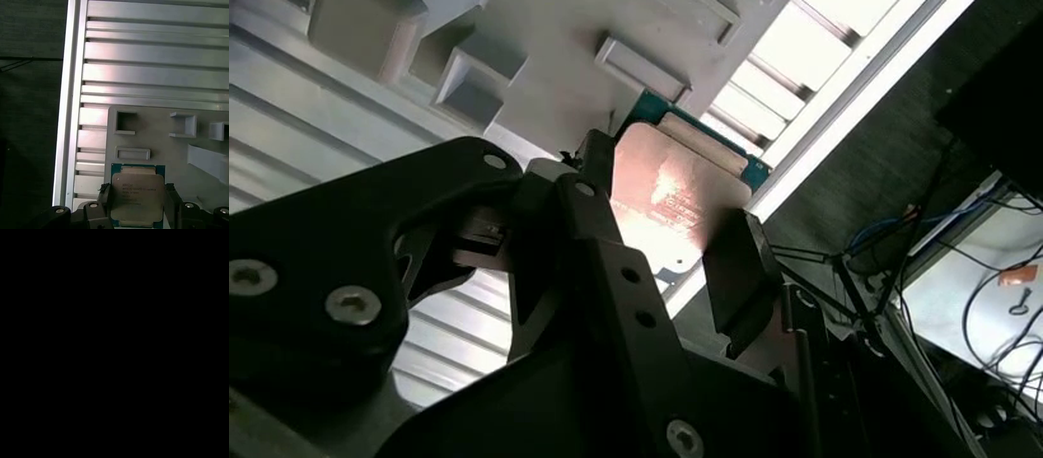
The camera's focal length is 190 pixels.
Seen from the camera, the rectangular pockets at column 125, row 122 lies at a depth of 33 cm.
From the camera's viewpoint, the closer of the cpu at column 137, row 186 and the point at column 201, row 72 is the cpu at column 137, row 186.
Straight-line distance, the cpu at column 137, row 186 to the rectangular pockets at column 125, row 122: 18 cm.
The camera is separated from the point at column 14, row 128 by 122 cm.
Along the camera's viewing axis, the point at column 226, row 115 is 32 cm out.
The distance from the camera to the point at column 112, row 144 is 33 cm.
